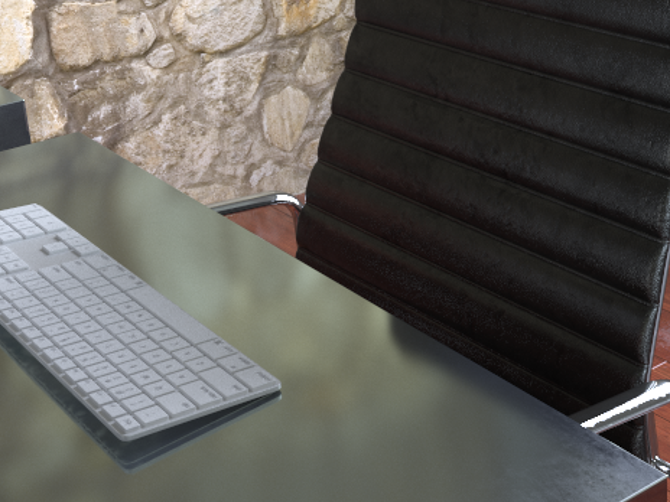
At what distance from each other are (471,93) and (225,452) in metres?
0.49

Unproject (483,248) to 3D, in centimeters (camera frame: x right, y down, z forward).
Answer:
(14, 0, 117)

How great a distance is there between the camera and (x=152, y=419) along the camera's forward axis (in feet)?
2.79

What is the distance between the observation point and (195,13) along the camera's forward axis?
2.86 m

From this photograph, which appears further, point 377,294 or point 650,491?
point 377,294

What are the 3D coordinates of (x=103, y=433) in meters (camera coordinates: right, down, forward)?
(-0.15, 0.12, 0.87)

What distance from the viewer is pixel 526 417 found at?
0.84m

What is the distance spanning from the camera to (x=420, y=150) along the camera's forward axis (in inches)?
49.3

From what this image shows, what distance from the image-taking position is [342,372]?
913 millimetres

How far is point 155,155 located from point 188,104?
0.14 metres

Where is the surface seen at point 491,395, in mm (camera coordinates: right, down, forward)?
(106, 97, 868)

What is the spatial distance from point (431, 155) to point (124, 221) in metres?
0.30

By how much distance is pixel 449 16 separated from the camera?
120 centimetres

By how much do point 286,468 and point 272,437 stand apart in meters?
0.04

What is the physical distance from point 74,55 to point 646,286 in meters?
1.95

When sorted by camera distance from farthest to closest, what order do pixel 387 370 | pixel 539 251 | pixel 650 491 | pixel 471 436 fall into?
pixel 539 251 > pixel 387 370 > pixel 471 436 > pixel 650 491

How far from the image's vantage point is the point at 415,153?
4.12 feet

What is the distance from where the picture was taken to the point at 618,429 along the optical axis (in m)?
1.06

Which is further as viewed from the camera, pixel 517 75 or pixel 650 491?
pixel 517 75

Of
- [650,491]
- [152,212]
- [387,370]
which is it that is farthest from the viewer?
[152,212]

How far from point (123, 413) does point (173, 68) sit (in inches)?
82.5

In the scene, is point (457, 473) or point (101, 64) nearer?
point (457, 473)

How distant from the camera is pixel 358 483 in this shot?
793 millimetres
